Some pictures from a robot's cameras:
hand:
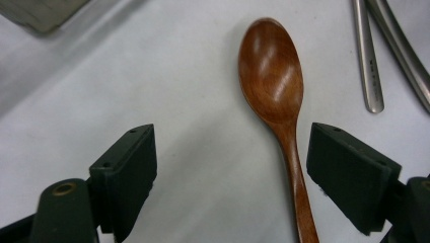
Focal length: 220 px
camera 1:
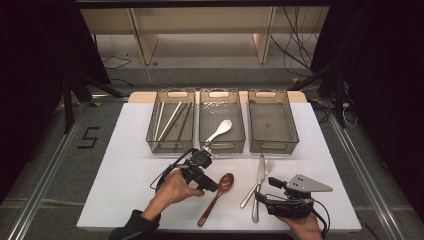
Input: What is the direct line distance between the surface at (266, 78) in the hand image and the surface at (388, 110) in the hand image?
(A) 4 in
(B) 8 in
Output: A
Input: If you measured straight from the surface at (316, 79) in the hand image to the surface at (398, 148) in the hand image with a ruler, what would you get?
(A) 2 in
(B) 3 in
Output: B
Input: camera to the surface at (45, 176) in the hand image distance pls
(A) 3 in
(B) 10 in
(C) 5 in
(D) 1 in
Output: C
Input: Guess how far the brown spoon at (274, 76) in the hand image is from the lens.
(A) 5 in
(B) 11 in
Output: A
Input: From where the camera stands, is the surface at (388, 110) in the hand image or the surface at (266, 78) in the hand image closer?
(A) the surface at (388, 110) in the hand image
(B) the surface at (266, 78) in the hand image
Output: B
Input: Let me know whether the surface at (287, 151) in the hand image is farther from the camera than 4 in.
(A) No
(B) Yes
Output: B
